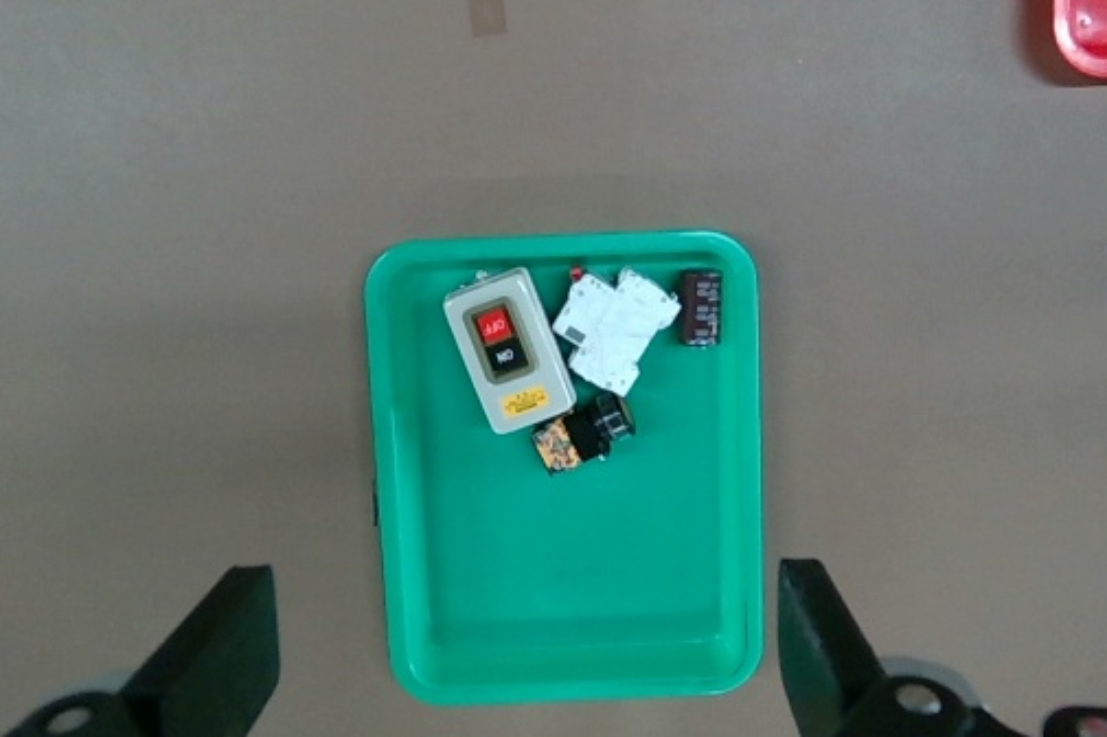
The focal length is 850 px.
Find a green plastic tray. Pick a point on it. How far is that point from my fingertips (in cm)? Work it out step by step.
Where the fingertips would meet: at (532, 578), depth ≈ 16.4 cm
Green plastic tray: at (606, 577), depth ≈ 62.0 cm
Ahead = object depth - fingertip depth = 62.0 - 16.4 = 45.6 cm
Right of the fingertips ≈ 2.5 cm
Down from the fingertips ≈ 17.2 cm
Total distance = sqrt(ahead^2 + right^2 + down^2) = sqrt(45.6^2 + 2.5^2 + 17.2^2) = 48.8 cm
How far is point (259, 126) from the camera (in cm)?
58.3
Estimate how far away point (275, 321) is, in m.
0.599
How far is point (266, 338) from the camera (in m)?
0.601
